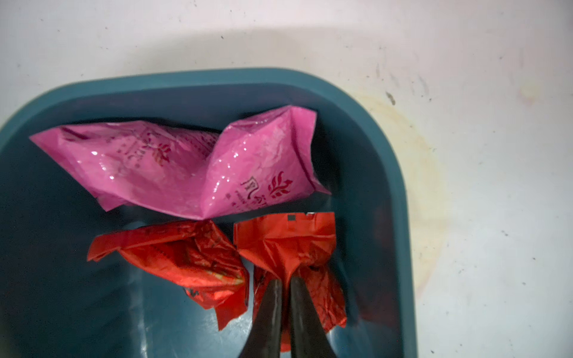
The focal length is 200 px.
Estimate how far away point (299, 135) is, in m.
0.093
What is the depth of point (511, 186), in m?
0.142
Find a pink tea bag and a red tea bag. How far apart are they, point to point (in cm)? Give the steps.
Pink tea bag: pixel (192, 174), depth ≈ 9.3 cm
Red tea bag: pixel (186, 251), depth ≈ 10.4 cm
Gap across the image ≈ 3.8 cm
Depth gap = 10.4 − 9.3 = 1.1 cm
Straight-line distance = √(gap across the image² + depth gap²) = √(3.8² + 1.1²) = 4.0 cm
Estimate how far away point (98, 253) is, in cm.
9.8
